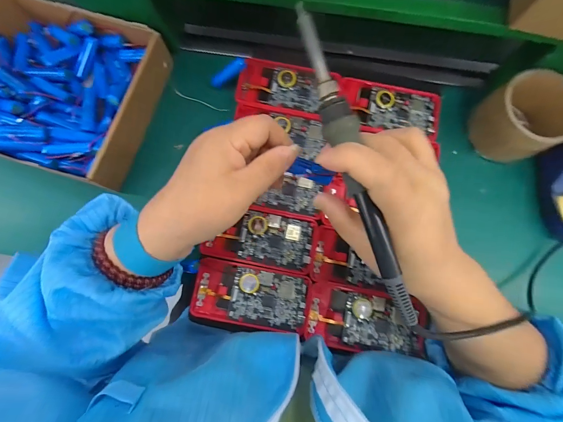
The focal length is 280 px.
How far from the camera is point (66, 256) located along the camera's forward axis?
0.183 metres

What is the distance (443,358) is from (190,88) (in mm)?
407

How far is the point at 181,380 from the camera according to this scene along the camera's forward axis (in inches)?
7.81

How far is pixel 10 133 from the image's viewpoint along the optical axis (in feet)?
0.979

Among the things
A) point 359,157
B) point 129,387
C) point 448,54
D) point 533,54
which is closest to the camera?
point 359,157

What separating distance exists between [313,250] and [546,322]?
8.26 inches

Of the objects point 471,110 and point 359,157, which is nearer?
point 359,157

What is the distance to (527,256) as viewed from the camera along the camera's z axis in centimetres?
33.1

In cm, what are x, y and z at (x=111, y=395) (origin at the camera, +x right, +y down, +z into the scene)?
(-11.1, 12.1, 18.4)

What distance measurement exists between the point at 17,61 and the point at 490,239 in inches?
24.37

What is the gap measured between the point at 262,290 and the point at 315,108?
0.739ft

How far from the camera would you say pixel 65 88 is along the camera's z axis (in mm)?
346

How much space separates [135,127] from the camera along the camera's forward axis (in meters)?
0.333

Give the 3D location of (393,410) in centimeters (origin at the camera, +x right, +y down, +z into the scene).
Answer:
(7.6, 13.5, 19.0)

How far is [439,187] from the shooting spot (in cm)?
17.8

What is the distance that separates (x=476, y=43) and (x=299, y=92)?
0.218m

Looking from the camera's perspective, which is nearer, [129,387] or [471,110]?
[129,387]

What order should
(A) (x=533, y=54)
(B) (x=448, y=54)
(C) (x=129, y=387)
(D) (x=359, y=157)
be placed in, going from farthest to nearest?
(B) (x=448, y=54) > (A) (x=533, y=54) > (C) (x=129, y=387) > (D) (x=359, y=157)

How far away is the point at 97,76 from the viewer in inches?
13.66

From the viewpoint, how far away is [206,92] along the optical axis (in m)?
0.353

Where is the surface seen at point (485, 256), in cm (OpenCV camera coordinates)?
(25.3, 5.7, 34.8)

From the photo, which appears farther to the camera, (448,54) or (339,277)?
(448,54)

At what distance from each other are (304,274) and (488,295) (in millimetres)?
162
